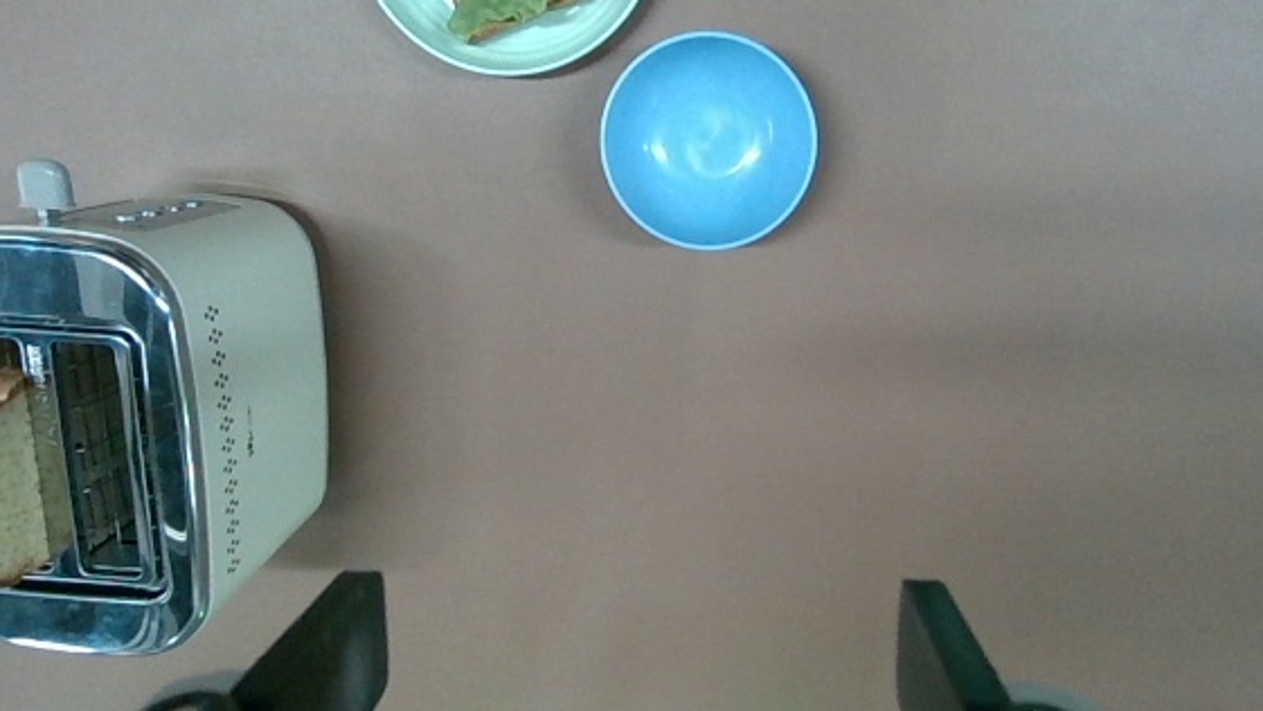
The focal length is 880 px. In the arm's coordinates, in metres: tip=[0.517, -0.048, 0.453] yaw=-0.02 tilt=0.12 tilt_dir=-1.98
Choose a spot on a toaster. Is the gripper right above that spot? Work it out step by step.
Toaster: at (158, 320)
Where the gripper would land: (713, 256)
Offset right in the image ≈ -0.286 m
Offset up in the image ≈ -0.003 m
Image right, in the arm's axes = (cos(yaw), sin(yaw)) = (cos(-0.02), sin(-0.02)) = (1.000, -0.020)
Image up, in the arm's axes = (-sin(yaw), cos(yaw)) = (0.020, 1.000)
Move = offset right × image right + offset up × image up = -0.286 × (1.000, -0.020) + (-0.003) × (0.020, 1.000) = (-0.286, 0.003) m
New position = tip + move = (0.517, -0.048) + (-0.286, 0.003) = (0.231, -0.045) m
Distance to move = √((-0.286)² + 0.003²) = 0.286 m
Lined up (within 0.02 m)? 0.286 ≥ 0.02, so no
